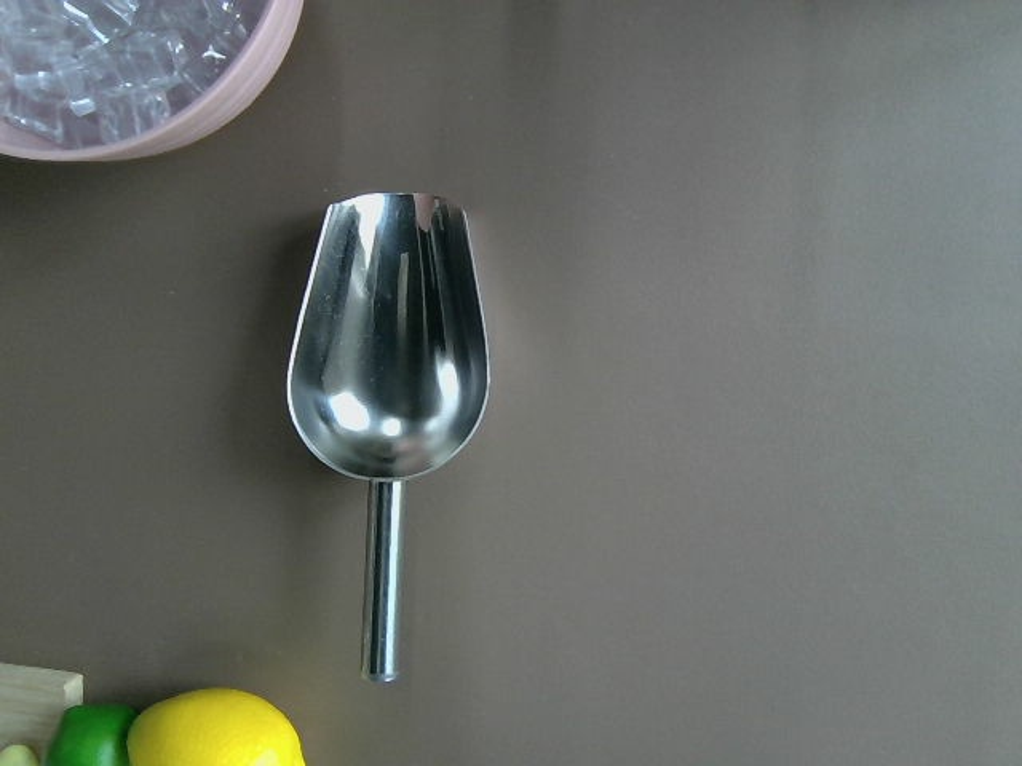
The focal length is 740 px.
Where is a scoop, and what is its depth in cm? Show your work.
Position in the image: (387, 342)
Endpoints: (388, 193), (388, 680)
Size in the image = 680 - 193 = 487 px
Real size ~ 23.9 cm
Distance from the camera = focal length * real size / size in the image = 740 * 23.9 / 487 = 36.3 cm
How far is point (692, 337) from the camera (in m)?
0.39
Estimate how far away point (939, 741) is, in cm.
39.7
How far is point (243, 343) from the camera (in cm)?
39.7
